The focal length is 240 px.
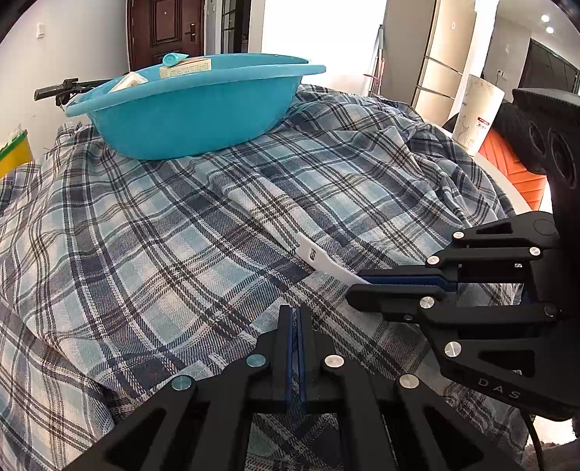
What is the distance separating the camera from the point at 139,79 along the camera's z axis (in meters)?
0.22

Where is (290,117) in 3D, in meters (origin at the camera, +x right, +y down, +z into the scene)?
(0.000, -0.155, 0.288)

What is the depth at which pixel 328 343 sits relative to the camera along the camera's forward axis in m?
0.09

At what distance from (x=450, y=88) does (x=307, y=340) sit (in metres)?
2.10

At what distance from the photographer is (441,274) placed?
103 mm

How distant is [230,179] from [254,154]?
7.1 centimetres

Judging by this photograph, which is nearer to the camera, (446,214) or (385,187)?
(446,214)

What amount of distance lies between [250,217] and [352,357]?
0.12 m

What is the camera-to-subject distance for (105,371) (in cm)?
7.4

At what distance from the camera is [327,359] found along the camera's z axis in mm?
77

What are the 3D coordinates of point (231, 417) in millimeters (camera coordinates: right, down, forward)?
(-16, 48, 50)

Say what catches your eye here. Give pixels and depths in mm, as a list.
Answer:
- basin (200,105): 173 mm
- checked cloth (157,242): 152 mm

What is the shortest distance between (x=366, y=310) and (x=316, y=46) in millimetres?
1773

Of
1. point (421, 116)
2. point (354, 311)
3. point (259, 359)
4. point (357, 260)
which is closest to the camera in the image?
point (259, 359)

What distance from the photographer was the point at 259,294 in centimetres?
13.3

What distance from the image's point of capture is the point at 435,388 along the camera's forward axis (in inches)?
3.77

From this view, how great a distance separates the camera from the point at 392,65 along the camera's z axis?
1363 millimetres

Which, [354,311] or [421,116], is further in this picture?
[421,116]
